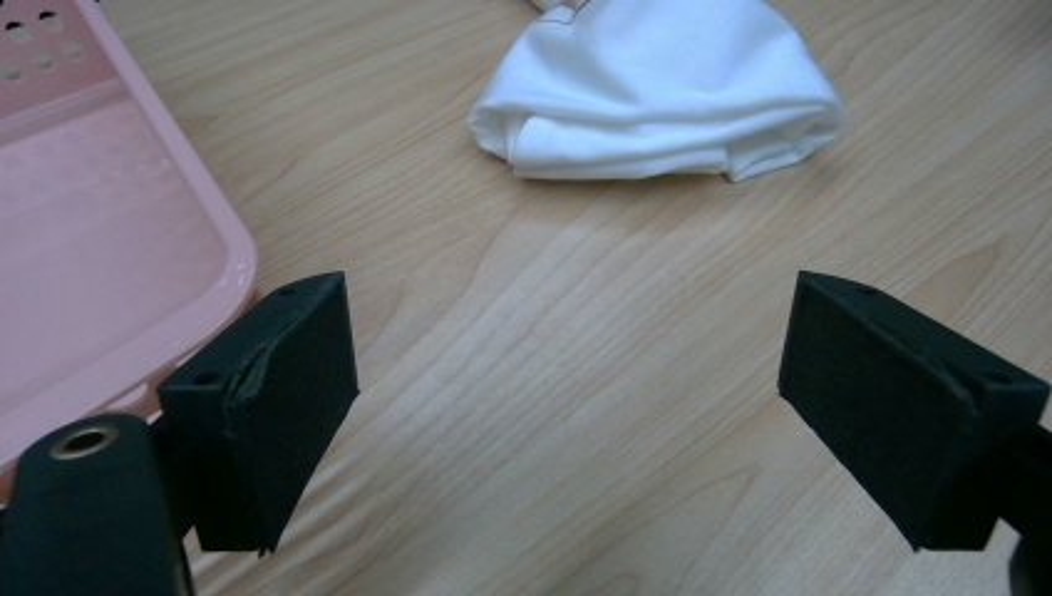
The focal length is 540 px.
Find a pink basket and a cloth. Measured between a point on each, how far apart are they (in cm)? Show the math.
Pink basket: at (130, 252), depth ≈ 22.6 cm
Cloth: at (641, 90), depth ≈ 21.2 cm
Gap across the image ≈ 22.2 cm
Depth gap = 22.6 - 21.2 = 1.4 cm
Distance = √(gap across the image² + depth gap²) = √(22.2² + 1.4²) = 22.2 cm
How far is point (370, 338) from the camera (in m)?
0.197
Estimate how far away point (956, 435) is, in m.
0.064
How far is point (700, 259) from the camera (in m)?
0.211
